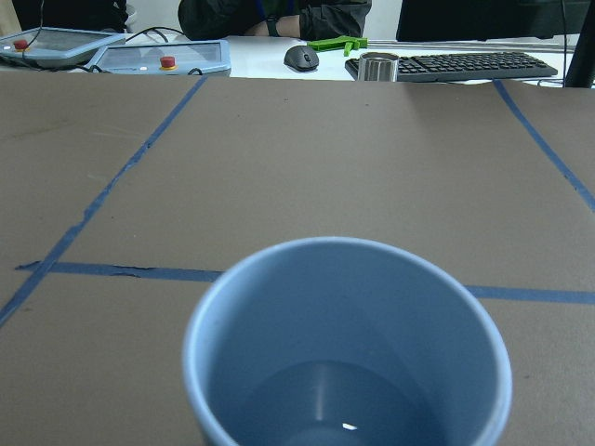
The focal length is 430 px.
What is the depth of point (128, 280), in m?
0.276
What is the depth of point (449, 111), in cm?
51.2
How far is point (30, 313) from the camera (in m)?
0.252
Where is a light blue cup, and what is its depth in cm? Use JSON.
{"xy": [350, 353], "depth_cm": 15.8}
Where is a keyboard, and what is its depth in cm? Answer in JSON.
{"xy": [446, 62], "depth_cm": 94.9}
